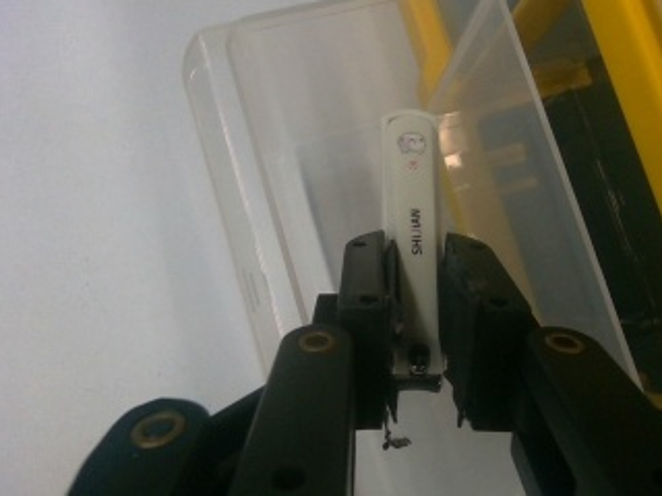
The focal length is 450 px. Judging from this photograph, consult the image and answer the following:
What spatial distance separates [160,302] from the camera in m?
0.194

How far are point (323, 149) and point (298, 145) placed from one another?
0.037 ft

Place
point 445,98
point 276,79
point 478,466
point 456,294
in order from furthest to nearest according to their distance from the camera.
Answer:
point 276,79 > point 478,466 > point 445,98 > point 456,294

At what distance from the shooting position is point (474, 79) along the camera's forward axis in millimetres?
135

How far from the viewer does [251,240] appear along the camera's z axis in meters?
0.097

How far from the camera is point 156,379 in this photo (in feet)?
0.622

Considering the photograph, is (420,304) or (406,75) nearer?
(420,304)

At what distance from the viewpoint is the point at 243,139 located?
0.099 m

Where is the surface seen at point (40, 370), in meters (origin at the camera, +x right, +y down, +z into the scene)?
(-0.115, 0.049, 0.188)

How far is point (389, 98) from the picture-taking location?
0.211m

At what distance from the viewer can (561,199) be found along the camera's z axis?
0.350ft

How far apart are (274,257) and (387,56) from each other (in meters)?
0.156

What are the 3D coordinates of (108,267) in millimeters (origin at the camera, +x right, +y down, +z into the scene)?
(-92, 8, 195)

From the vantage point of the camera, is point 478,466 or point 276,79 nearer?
point 478,466

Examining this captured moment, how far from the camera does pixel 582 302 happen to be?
11.0 centimetres

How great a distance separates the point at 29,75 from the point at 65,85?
0.049 feet

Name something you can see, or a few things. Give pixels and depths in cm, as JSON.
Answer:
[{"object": "white stick", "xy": [414, 207], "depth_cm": 9.1}]

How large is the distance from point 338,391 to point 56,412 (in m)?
0.173
